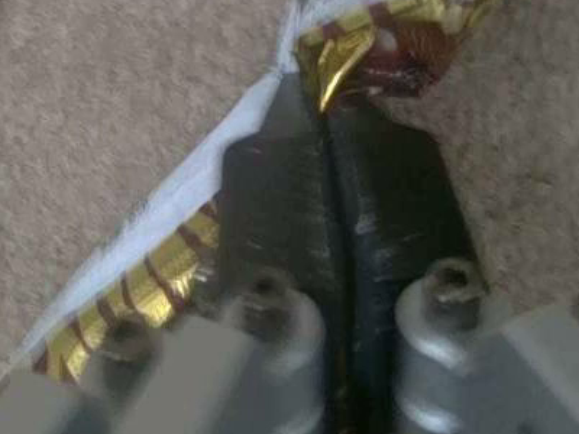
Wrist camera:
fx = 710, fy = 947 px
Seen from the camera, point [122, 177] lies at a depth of 13 centimetres.
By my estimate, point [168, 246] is 12 centimetres from the camera.
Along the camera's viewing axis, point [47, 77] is 13 centimetres out.
